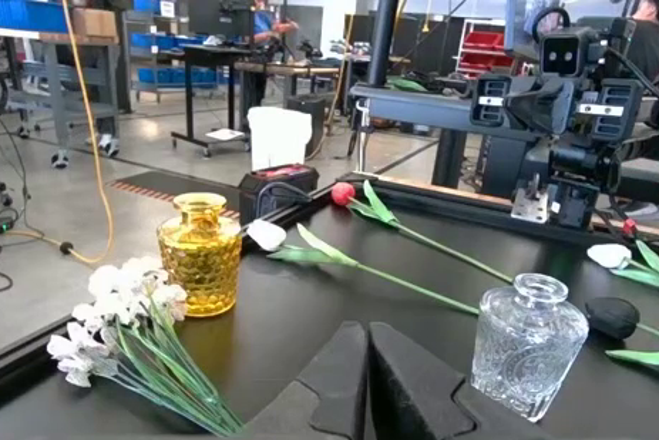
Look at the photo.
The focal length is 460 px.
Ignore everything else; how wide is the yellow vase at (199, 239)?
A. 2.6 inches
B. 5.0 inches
A. 2.6 inches
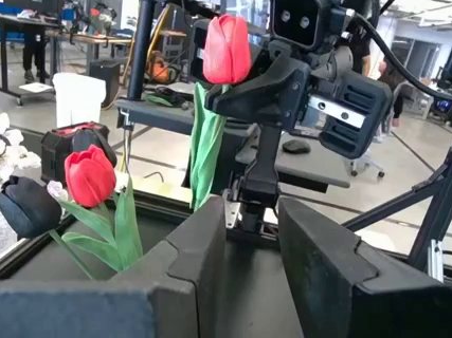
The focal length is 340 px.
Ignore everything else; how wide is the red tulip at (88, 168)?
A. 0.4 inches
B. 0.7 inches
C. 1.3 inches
C. 1.3 inches
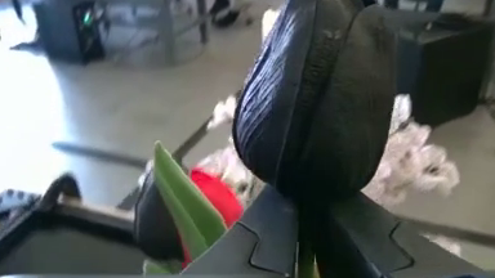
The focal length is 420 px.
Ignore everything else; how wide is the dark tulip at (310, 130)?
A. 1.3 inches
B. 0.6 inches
A. 1.3 inches
